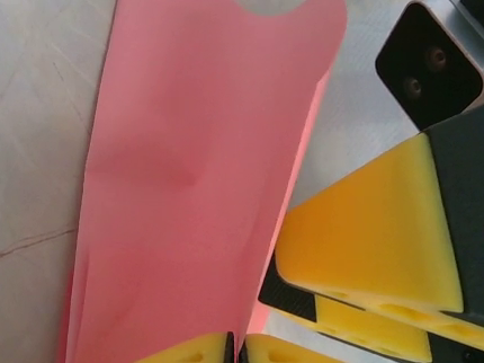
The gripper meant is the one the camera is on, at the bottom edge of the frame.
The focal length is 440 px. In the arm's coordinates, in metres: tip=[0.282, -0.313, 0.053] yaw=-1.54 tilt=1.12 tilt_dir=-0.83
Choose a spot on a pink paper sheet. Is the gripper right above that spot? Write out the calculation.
Pink paper sheet: at (212, 86)
Where the gripper would land: (125, 342)
Error right in the picture ≈ 0.034 m
Error up in the picture ≈ 0.079 m
Picture right, in the arm's axes = (cos(yaw), sin(yaw)) = (cos(-1.54), sin(-1.54)) = (0.031, -1.000)
Picture up, in the arm's axes = (-sin(yaw), cos(yaw)) = (1.000, 0.031)
Move = error right · picture right + error up · picture up = 0.034 · (0.031, -1.000) + 0.079 · (1.000, 0.031) = (0.080, -0.032) m
Target = tip + move = (0.282, -0.313) + (0.080, -0.032) = (0.362, -0.345) m
Length of the move = √(0.080² + (-0.032)²) = 0.086 m
Lined up (within 0.02 m)? 0.086 ≥ 0.02, so no
